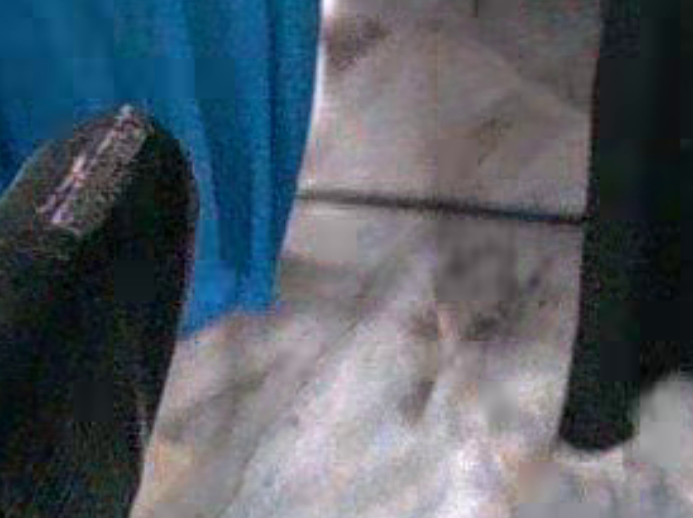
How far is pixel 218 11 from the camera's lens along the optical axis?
766 mm

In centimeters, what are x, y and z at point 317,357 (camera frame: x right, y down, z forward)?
(-3.0, 10.6, 112.7)

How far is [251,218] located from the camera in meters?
0.908

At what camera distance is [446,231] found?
127.3 cm

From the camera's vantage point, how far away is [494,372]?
1.097m

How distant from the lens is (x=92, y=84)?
2.455 feet

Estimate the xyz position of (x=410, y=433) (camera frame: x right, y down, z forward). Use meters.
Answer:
(0.067, 0.174, 1.044)

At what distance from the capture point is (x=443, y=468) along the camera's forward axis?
1.011 m

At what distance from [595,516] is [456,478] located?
0.136m

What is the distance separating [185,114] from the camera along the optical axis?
2.632ft

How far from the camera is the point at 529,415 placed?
3.451ft

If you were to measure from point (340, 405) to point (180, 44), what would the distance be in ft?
1.493

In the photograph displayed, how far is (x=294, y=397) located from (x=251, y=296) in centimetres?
15.6

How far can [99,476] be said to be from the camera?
80 mm

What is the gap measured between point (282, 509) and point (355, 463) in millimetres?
84

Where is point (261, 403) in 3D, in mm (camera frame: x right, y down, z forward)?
(-85, 147, 1083)
